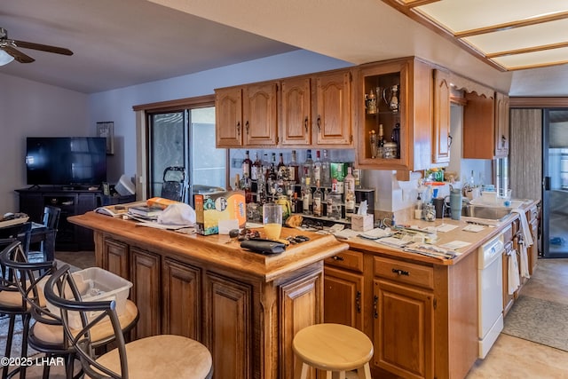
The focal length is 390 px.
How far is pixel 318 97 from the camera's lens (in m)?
3.06

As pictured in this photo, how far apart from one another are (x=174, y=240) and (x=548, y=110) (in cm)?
540

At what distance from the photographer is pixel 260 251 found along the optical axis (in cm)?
164

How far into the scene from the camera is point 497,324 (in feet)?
10.0

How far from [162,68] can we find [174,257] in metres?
3.14

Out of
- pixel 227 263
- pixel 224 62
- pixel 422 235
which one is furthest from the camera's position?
pixel 224 62

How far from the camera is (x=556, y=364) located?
2838 mm

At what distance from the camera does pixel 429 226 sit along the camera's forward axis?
316 cm

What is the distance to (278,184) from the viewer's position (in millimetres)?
3496

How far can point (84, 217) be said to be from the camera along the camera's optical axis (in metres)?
2.56

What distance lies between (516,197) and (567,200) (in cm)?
72

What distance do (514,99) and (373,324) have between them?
12.9 feet

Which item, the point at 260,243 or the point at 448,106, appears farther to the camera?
the point at 448,106

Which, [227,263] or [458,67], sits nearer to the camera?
[227,263]

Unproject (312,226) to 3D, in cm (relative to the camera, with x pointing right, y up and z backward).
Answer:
(23, -30, -314)

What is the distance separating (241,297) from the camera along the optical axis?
172 centimetres

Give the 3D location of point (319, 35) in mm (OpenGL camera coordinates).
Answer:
(196, 858, -2184)

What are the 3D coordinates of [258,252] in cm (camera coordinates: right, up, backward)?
(-11, -27, -165)

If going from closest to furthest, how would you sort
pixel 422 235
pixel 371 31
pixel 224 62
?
1. pixel 371 31
2. pixel 422 235
3. pixel 224 62

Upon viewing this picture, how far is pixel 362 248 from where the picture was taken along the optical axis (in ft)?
8.57

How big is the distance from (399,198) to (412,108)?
2.66ft

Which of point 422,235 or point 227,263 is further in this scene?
point 422,235

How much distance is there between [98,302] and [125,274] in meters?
1.22
